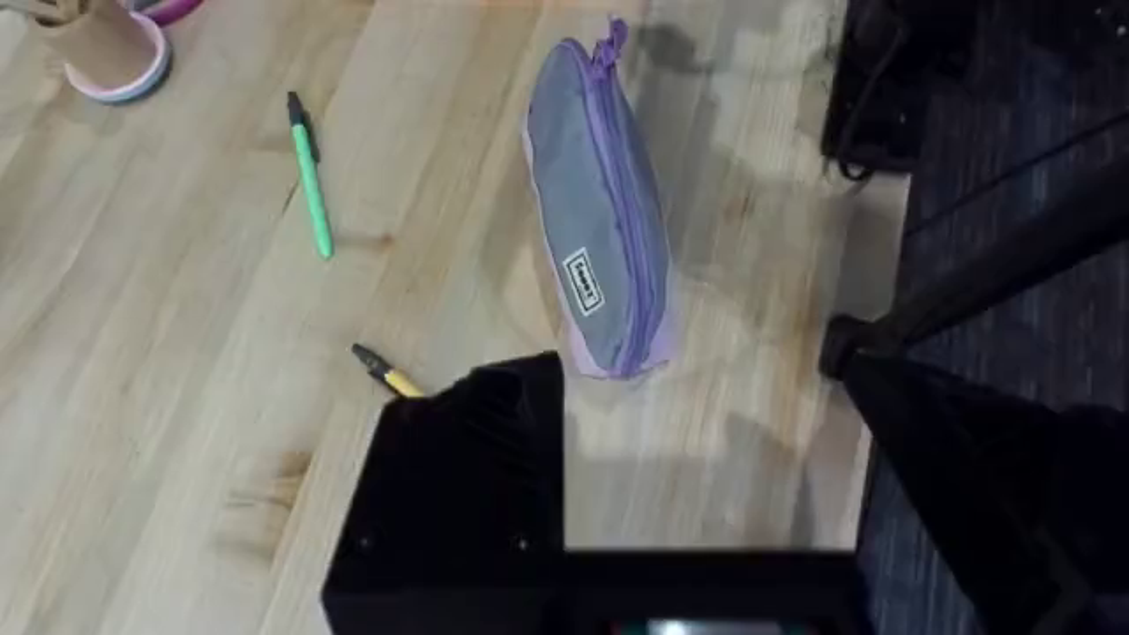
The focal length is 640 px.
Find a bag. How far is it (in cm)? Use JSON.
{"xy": [586, 150], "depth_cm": 39.1}
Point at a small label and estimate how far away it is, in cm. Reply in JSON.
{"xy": [577, 265], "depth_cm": 40.8}
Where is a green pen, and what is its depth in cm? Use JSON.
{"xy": [300, 124], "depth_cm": 49.8}
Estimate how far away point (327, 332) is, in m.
0.459
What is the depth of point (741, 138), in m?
0.495
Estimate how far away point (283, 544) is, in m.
0.420
